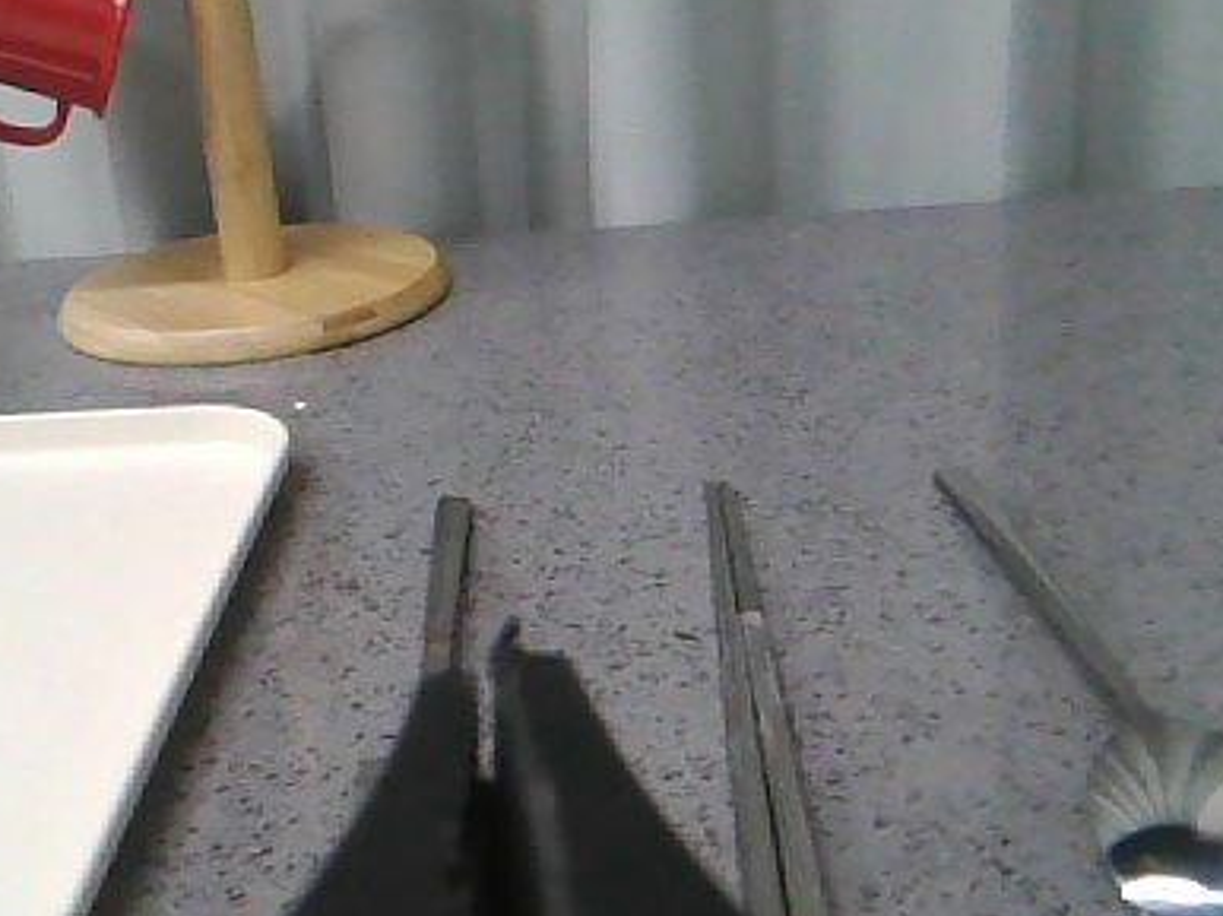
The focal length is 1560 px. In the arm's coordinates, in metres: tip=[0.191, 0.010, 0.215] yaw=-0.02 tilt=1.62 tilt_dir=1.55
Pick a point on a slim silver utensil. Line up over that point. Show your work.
Slim silver utensil: pixel (784, 889)
Spot straight below the gripper: below the picture
Offset right in the picture ≈ 0.037 m
Offset up in the picture ≈ 0.124 m
Picture right, in the arm's axes = (cos(yaw), sin(yaw)) = (cos(-0.02), sin(-0.02)) = (1.000, -0.020)
Picture up, in the arm's axes = (-sin(yaw), cos(yaw)) = (0.020, 1.000)
Move = offset right * picture right + offset up * picture up = 0.037 * (1.000, -0.020) + 0.124 * (0.020, 1.000) = (0.039, 0.123) m
Goal = tip + move = (0.191, 0.010) + (0.039, 0.123) = (0.230, 0.133) m
Length of the move = sqrt(0.039^2 + 0.123^2) = 0.129 m
Lined up to begin with (within 0.02 m)? 0.129 >= 0.02, so no
